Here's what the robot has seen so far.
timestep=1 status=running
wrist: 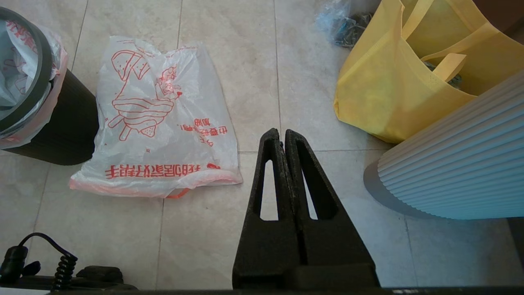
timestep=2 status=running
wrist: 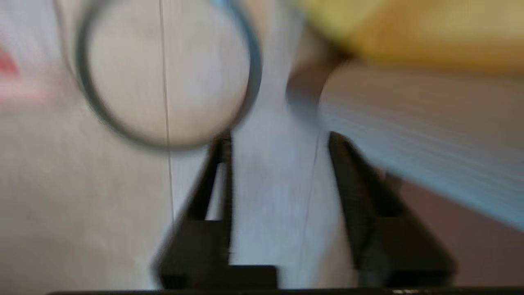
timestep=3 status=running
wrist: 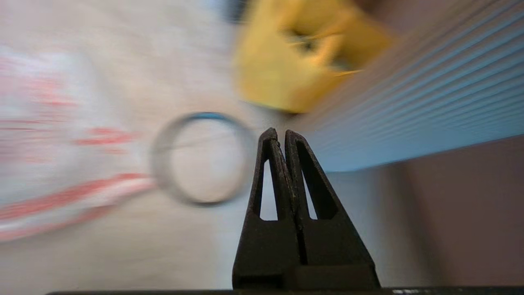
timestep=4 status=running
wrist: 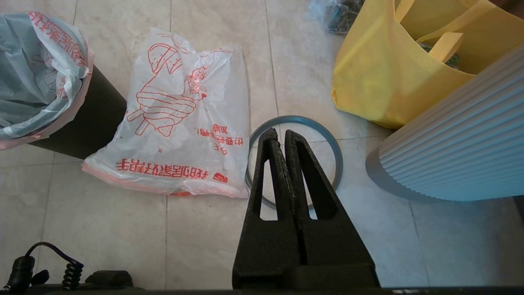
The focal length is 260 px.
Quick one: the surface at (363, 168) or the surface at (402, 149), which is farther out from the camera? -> The surface at (363, 168) sits farther back.
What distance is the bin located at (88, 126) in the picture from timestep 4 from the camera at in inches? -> 21.3 inches, roughly.
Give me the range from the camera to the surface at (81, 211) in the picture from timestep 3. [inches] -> I'd say 22.2 inches.
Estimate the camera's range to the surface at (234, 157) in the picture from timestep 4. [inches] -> I'd estimate 26.4 inches.
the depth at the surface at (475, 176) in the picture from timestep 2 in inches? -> Maybe 9.9 inches.
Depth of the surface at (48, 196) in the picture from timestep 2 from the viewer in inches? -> 14.2 inches.
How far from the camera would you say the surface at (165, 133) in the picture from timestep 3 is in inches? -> That's 27.5 inches.
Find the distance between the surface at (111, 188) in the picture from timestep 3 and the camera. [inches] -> Looks like 23.5 inches.
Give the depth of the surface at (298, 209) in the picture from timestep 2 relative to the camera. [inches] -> Roughly 24.7 inches.
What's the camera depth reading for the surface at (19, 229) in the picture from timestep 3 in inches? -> About 19.2 inches.
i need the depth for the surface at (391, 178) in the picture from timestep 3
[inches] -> Around 33.8 inches.
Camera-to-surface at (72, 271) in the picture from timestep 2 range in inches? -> The surface at (72, 271) in the picture from timestep 2 sits about 16.2 inches away.
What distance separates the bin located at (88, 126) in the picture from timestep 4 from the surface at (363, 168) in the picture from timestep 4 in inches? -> Best guess: 25.8 inches.
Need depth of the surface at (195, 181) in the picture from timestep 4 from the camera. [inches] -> Its depth is about 24.7 inches.
